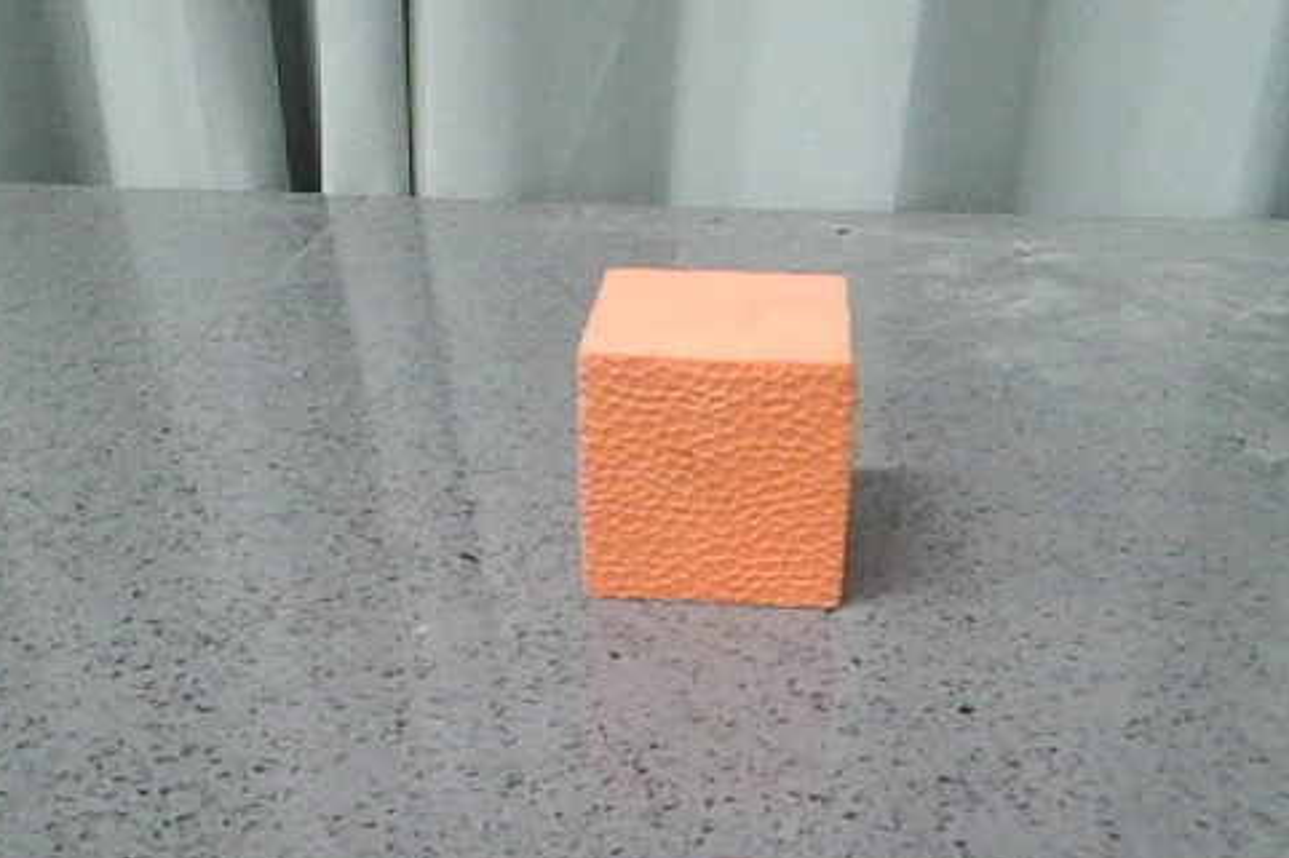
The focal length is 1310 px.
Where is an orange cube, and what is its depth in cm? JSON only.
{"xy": [720, 394], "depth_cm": 27.6}
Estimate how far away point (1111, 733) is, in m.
0.26
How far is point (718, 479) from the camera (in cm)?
28.7
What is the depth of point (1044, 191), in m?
0.63
